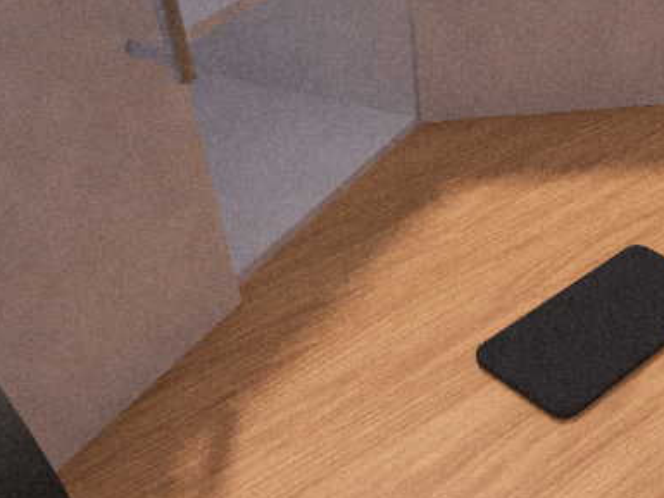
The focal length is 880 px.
Range to the phone at x=599, y=329? Round it.
Answer:
Approximately 19 inches
Between point x=223, y=464 and point x=335, y=90, which is at greater depth?
Answer:
Point x=335, y=90
Is point x=176, y=192 nearer the camera than point x=633, y=76, or is it the reverse?
Answer:
Point x=176, y=192
Which would the camera see as farther away: point x=292, y=83 or point x=268, y=193?
Answer:
Point x=292, y=83
depth of point x=387, y=52
Round it.
Answer:
Approximately 28 inches
